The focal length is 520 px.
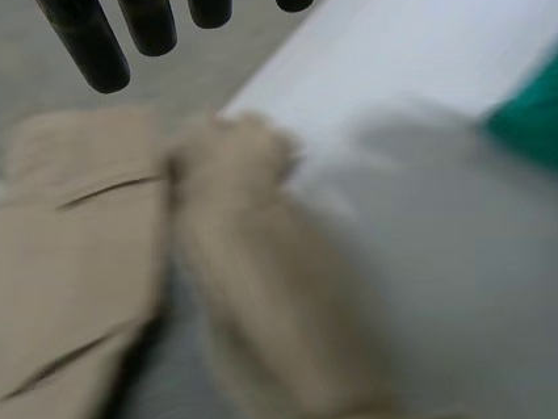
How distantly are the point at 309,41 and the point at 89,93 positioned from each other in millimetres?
234

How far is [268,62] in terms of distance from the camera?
52.1 cm

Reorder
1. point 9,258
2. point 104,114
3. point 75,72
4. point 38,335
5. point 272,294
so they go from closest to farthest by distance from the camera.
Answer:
point 272,294 → point 38,335 → point 9,258 → point 104,114 → point 75,72

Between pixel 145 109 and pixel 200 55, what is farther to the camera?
pixel 200 55

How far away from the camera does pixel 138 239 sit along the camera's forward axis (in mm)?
234

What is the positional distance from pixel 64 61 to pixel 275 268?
431 millimetres

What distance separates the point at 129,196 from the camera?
0.27m

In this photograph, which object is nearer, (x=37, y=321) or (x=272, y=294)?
(x=272, y=294)

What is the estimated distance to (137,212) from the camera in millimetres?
255

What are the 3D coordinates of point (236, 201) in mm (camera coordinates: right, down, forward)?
(-19, -4, 235)

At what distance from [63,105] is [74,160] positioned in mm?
268

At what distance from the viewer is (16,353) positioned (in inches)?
7.79

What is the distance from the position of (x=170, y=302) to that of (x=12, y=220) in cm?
13.6

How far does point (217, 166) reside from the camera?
0.891 ft

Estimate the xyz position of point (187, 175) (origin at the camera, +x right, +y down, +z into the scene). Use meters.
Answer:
(-0.054, -0.020, 0.306)

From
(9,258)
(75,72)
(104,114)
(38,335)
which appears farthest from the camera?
(75,72)

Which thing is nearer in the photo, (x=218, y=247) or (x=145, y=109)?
(x=218, y=247)

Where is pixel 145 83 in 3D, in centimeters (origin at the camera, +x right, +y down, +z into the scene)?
(-13.5, -12.8, 52.8)

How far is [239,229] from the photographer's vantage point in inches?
8.25

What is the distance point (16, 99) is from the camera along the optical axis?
514 millimetres

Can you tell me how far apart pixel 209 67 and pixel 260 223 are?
371 mm

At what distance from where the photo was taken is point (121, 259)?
226 mm

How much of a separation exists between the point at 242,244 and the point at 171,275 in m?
0.04
